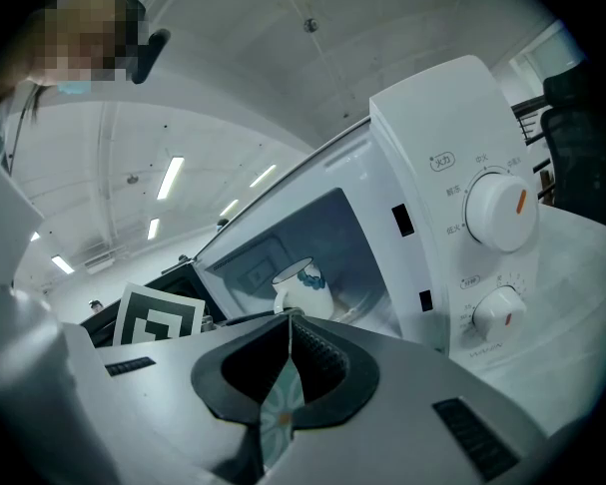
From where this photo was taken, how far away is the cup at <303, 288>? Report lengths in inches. Around 7.8 inches
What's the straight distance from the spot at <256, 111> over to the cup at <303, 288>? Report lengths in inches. Around 72.0 inches
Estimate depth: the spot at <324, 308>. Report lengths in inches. Around 8.3 inches
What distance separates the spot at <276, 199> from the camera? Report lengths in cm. Around 13.5 centimetres
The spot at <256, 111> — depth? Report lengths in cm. Around 123.2 centimetres
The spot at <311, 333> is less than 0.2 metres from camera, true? Yes
